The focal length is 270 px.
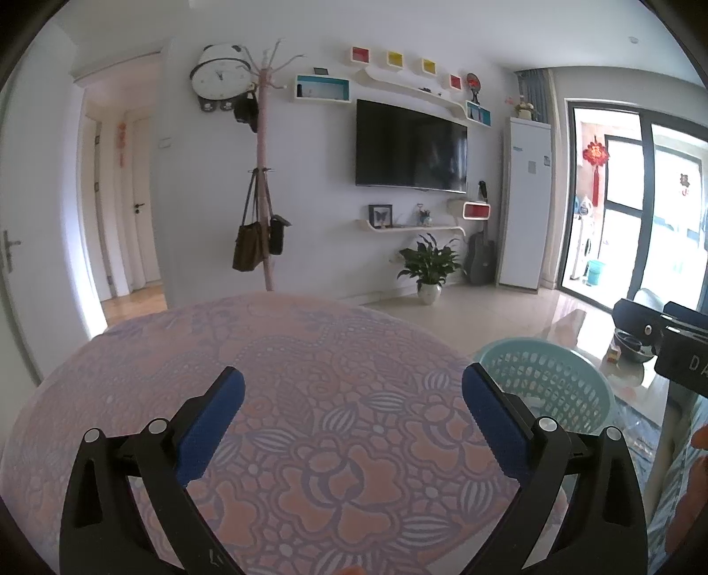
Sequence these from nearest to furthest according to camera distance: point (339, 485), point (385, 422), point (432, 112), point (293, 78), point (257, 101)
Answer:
point (339, 485) → point (385, 422) → point (257, 101) → point (293, 78) → point (432, 112)

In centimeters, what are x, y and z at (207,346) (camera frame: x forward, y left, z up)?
(28.6, 17.3, -6.4)

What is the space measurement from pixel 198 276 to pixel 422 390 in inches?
65.05

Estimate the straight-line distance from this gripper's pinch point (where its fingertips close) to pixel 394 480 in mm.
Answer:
96

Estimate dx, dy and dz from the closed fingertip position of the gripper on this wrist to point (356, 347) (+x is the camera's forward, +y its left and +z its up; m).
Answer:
(0.163, -0.003, -0.025)

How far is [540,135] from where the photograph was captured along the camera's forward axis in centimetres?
177.1

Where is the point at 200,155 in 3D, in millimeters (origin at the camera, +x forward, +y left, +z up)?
(1262, 896, 803)

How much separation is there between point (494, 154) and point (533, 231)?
0.854 m

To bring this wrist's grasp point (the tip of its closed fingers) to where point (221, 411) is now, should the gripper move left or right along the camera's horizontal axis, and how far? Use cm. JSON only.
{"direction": "left", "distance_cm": 4.7}

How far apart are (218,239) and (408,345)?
5.020 ft

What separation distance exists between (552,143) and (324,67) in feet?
7.210

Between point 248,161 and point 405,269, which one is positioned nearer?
point 248,161

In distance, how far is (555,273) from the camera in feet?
7.744

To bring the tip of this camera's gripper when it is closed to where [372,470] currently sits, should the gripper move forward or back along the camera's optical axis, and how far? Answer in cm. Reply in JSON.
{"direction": "forward", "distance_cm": 2.7}

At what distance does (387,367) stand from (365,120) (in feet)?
5.834

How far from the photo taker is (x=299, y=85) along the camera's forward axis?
1.308 m

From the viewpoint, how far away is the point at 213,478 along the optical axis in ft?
0.458

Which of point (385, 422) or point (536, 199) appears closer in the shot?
point (385, 422)

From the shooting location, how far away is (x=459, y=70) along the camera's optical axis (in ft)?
5.576

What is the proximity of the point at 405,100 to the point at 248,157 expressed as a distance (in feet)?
4.005

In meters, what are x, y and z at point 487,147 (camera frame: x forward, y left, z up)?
(2.124, -1.285, 1.404)

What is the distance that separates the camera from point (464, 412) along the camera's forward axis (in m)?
0.200

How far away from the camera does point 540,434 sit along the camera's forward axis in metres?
0.057

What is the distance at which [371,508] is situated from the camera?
0.129 metres

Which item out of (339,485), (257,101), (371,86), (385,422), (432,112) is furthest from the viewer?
(432,112)

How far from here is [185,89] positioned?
1044 mm

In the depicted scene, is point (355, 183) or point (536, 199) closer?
point (355, 183)
